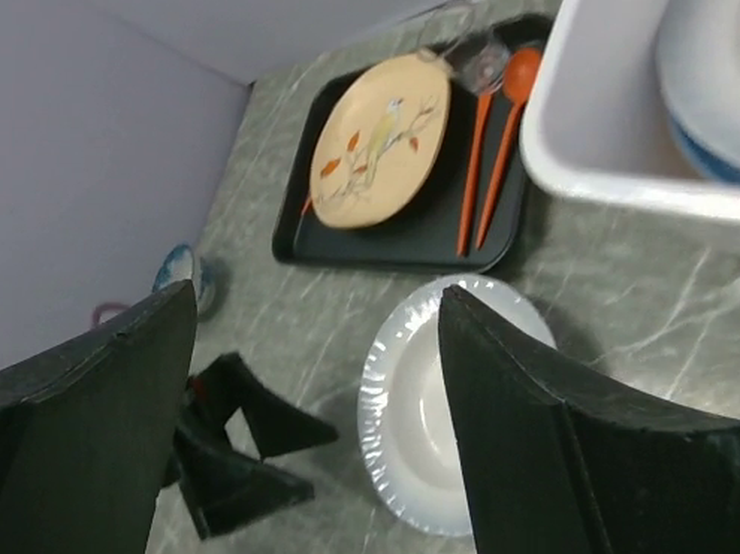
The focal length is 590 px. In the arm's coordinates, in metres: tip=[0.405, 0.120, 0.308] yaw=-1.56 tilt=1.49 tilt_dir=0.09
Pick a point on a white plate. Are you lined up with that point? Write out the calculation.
White plate: at (407, 439)
Where the gripper would land if lowered vertically: (737, 460)
Gap right in the image ≈ -0.214 m
Gap up in the image ≈ 0.045 m
Image right, in the arm's axes = (cos(yaw), sin(yaw)) = (cos(-1.56), sin(-1.56)) = (0.011, -1.000)
Image up, in the arm's axes = (-sin(yaw), cos(yaw)) = (1.000, 0.011)
Move = gap right × image right + gap up × image up = -0.214 × (0.011, -1.000) + 0.045 × (1.000, 0.011) = (0.043, 0.214) m
New position = tip + move = (0.405, 0.120) + (0.043, 0.214) = (0.448, 0.334) m
Length of the move = √(0.043² + 0.214²) = 0.218 m
Lined up (within 0.02 m)? 0.218 ≥ 0.02, so no
